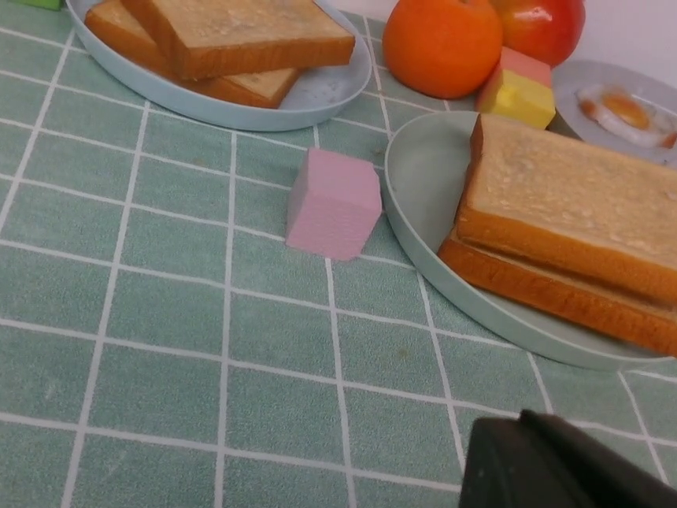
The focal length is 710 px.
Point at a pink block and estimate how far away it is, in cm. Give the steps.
Position in the image: (334, 204)
Opposite edges: (321, 254), (349, 157)
Span in pixels = sqrt((349 - 321)^2 + (254 - 157)^2) = 101 px
True span: about 4.6 cm
Distance from the camera = focal length * true span / span in pixels = 710 * 4.6 / 101 = 32.3 cm
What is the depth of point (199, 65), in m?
0.36
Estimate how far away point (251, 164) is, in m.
0.37
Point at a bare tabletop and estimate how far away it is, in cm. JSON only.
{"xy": [48, 315], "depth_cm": 26.7}
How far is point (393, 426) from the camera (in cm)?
27.4
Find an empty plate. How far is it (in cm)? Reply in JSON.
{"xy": [416, 180], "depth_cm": 39.4}
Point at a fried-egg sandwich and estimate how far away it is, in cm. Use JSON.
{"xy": [582, 204], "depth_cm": 33.1}
